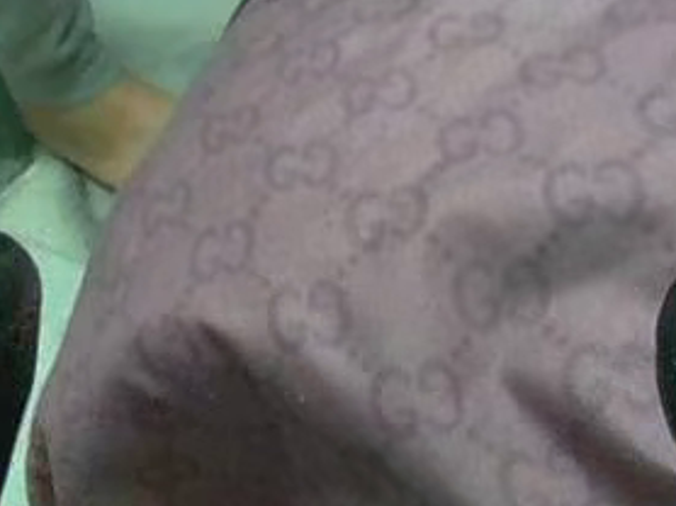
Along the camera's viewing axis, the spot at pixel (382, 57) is 8.5 in out.
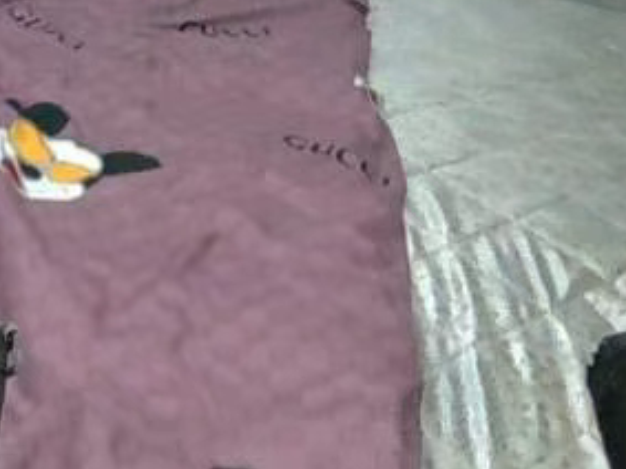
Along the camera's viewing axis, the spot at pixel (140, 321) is 21.6 in out.
